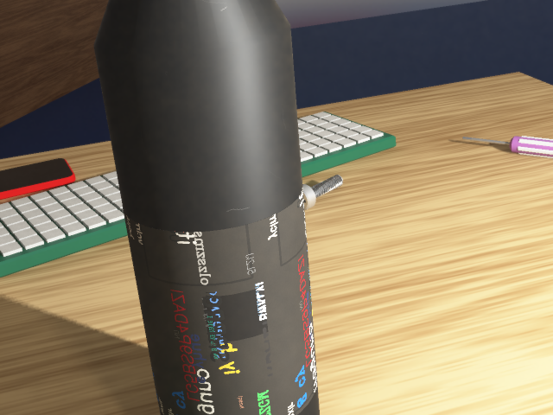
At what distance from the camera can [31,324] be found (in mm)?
579

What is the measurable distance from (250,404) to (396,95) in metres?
0.712

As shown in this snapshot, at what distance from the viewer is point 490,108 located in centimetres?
94.7

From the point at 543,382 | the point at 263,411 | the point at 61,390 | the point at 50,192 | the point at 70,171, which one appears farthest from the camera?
the point at 70,171

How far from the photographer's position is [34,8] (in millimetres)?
3832

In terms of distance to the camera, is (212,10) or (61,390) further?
(61,390)

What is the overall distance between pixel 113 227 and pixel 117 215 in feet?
0.053

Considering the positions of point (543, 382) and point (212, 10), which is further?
point (543, 382)

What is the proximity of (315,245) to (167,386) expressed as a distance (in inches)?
11.20

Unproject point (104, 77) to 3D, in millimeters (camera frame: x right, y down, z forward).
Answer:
(-74, -56, 334)

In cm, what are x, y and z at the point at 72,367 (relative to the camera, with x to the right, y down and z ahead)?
(-13.8, 10.8, 52.4)

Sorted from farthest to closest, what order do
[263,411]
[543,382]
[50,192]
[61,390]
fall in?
[50,192]
[61,390]
[543,382]
[263,411]

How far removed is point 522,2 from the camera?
209.93 inches

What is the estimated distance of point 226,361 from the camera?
1.213ft

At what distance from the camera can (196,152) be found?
32.6 centimetres

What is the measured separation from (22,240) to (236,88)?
1.365 ft

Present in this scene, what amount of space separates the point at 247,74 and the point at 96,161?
0.605m

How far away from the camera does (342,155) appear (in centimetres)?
81.4

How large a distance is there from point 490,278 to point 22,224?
41.1 centimetres

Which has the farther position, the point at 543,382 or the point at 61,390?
the point at 61,390

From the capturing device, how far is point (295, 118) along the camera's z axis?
356 millimetres

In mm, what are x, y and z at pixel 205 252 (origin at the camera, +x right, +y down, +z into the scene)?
(-32, 20, 346)

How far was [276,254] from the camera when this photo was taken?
0.359 m
